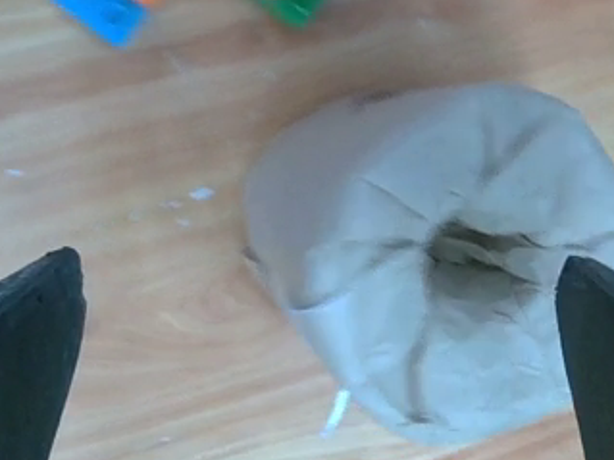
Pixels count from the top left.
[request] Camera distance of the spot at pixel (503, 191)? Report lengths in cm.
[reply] 23.5 centimeters.
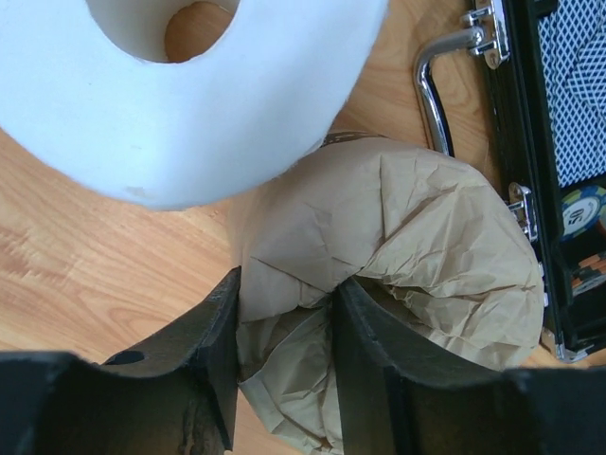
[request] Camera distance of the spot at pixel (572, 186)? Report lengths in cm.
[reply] 23.2 centimeters.
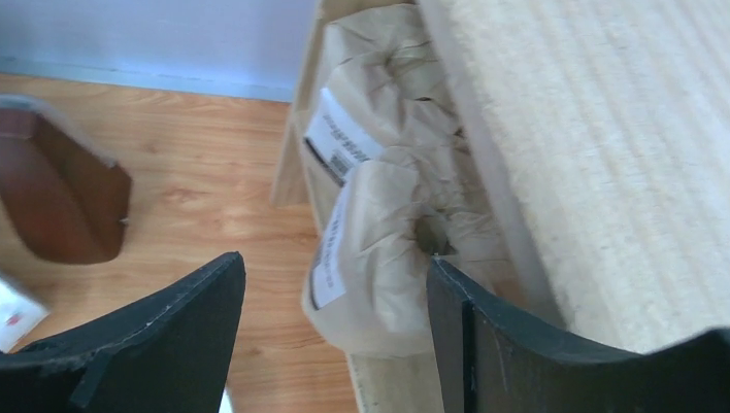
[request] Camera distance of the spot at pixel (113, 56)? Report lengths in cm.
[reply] 55.4 centimeters.
